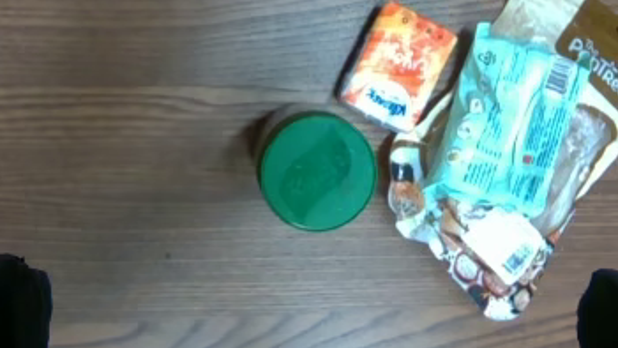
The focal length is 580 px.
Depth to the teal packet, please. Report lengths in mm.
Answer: 372mm
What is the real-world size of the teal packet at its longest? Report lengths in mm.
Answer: 109mm
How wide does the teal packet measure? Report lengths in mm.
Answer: 73mm
